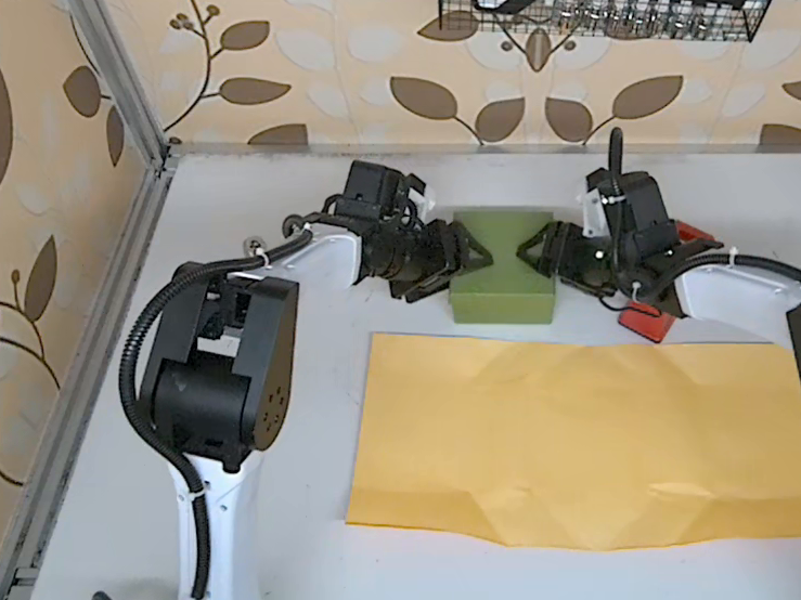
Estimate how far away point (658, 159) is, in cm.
121.6
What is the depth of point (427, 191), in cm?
99.9
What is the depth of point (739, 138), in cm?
124.2
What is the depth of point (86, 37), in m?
1.08
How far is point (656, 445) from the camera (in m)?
0.93
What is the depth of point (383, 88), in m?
1.19
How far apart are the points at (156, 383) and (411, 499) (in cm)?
40.6
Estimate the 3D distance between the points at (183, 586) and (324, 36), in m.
0.72
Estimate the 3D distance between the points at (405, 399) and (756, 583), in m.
0.44
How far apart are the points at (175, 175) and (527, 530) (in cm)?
74.5
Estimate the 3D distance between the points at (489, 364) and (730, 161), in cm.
50.8
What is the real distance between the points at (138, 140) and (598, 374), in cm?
77.9
